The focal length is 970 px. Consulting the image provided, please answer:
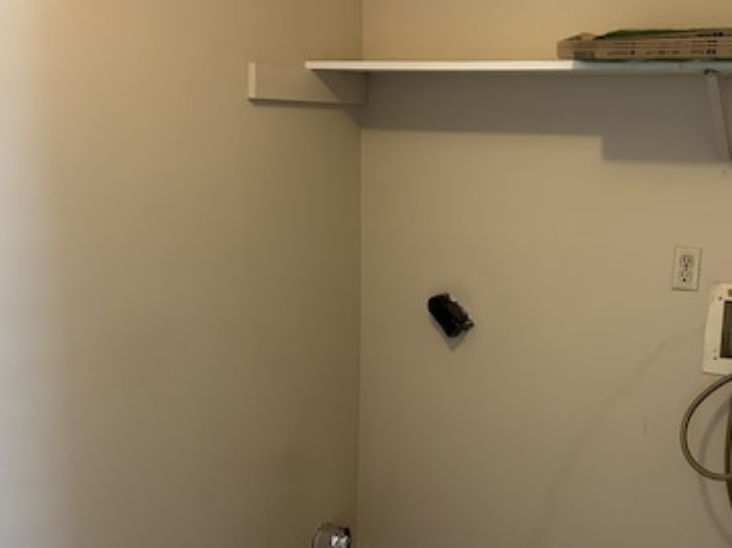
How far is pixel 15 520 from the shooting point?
6.26 ft

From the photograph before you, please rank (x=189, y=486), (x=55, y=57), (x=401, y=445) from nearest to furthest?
(x=55, y=57), (x=189, y=486), (x=401, y=445)

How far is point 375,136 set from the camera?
8.90ft

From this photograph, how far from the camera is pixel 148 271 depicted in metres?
2.12

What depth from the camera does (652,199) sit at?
91.0 inches

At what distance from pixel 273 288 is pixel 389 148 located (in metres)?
0.53

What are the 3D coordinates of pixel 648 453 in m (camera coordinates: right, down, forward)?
(0.72, 0.46, 2.39)

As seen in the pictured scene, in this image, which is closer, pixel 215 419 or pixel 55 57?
pixel 55 57

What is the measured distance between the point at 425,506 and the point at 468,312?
1.98 ft

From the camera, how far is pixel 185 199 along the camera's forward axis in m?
2.19

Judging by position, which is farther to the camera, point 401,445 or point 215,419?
point 401,445

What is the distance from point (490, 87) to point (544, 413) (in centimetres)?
87

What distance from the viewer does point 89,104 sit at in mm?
1961

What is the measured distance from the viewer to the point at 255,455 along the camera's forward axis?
2.49 metres

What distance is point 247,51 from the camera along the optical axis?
7.60 ft

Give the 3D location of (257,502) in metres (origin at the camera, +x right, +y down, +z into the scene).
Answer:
(-0.28, 0.59, 2.51)

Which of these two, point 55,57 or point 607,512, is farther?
point 607,512

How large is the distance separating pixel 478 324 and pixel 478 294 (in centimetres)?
8

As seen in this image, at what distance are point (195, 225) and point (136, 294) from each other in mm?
218

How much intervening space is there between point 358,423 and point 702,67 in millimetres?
1430

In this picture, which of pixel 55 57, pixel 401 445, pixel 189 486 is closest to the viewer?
pixel 55 57

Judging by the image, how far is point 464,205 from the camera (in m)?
2.59

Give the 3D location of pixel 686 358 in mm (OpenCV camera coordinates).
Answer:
(788, 208, 2311)
